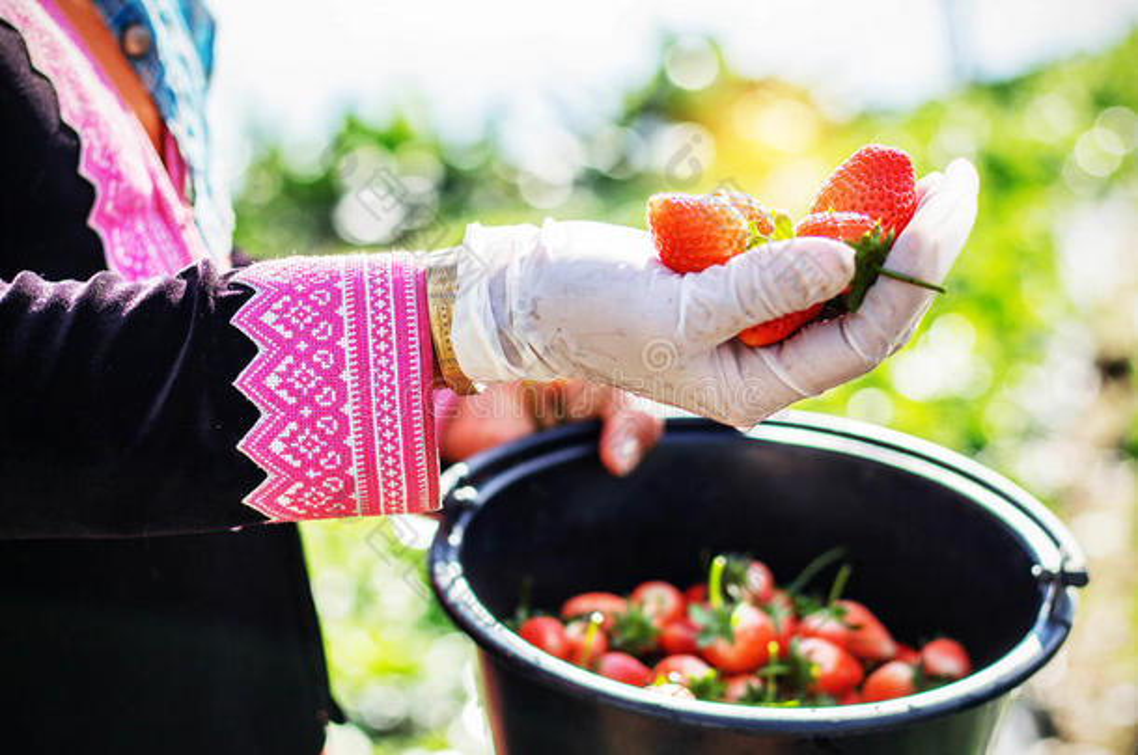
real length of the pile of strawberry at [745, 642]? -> 20.9 cm
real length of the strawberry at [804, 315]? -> 5.9 cm
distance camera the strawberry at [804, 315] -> 57.4 cm
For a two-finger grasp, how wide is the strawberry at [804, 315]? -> 2.9 cm
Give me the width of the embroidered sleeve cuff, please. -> 9.0 cm
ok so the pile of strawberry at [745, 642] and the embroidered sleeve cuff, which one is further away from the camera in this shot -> The pile of strawberry
